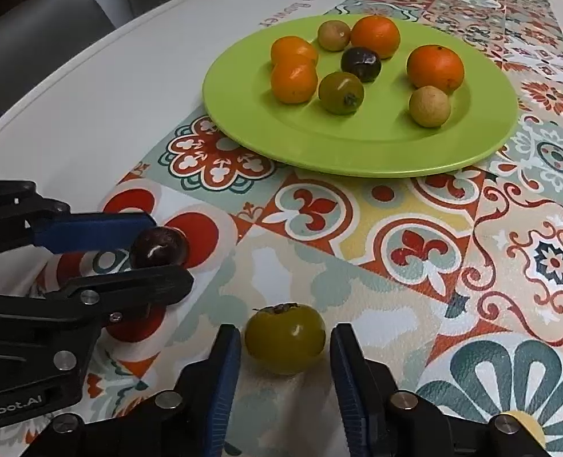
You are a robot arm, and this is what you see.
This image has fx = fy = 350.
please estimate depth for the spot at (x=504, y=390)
0.110 m
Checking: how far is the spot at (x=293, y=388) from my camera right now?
0.124 m
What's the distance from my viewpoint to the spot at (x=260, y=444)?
0.112 m
